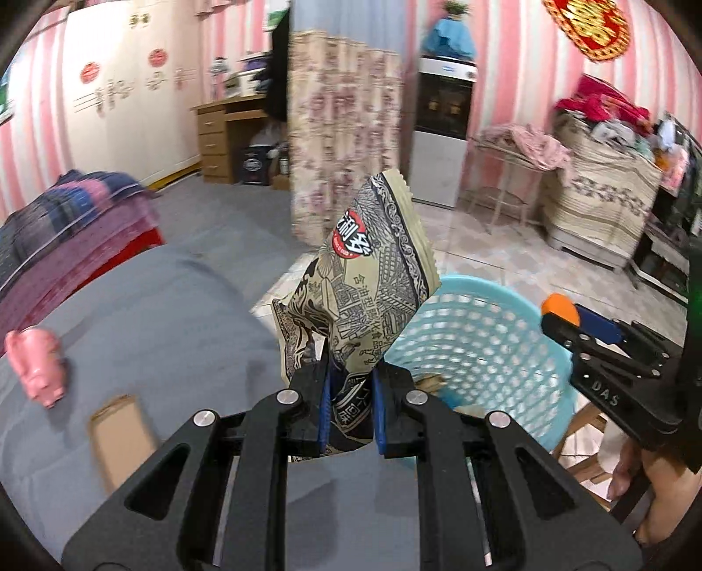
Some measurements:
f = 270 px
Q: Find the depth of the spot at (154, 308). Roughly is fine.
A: 28 cm
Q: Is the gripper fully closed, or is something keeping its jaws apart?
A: The gripper is partly closed, with a crumpled packet held between its jaws.
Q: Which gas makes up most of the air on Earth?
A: Nitrogen.
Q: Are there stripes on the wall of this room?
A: Yes, pink and white ones.
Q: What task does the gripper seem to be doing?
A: It seems to be putting litter from the table into a basket.
